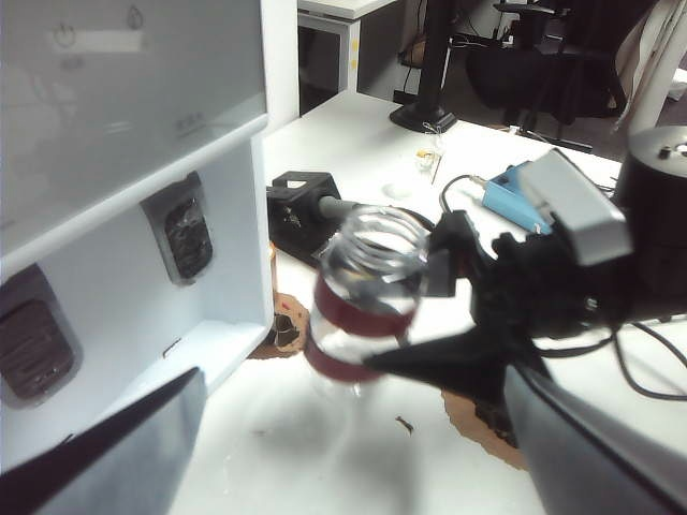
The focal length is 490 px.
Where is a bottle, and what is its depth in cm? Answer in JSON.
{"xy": [368, 287], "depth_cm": 24.7}
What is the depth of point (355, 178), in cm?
66.5
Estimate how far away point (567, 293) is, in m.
0.286
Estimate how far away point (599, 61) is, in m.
1.591
